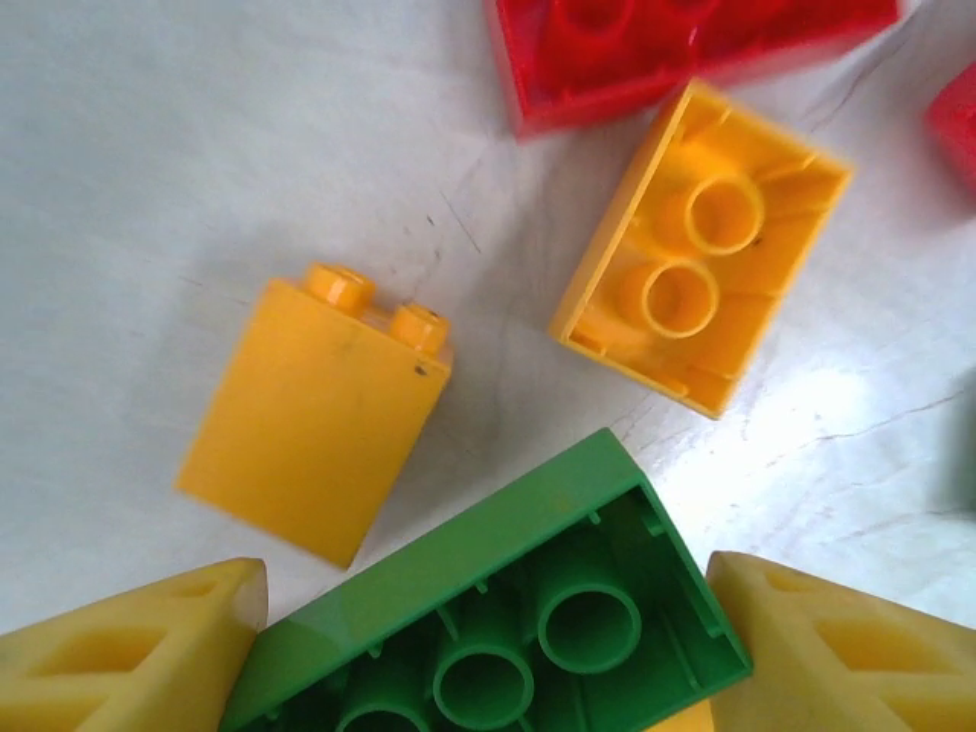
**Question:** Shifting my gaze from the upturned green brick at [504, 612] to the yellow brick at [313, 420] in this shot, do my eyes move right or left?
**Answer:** left

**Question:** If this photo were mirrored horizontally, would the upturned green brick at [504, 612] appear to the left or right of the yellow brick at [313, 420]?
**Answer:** left

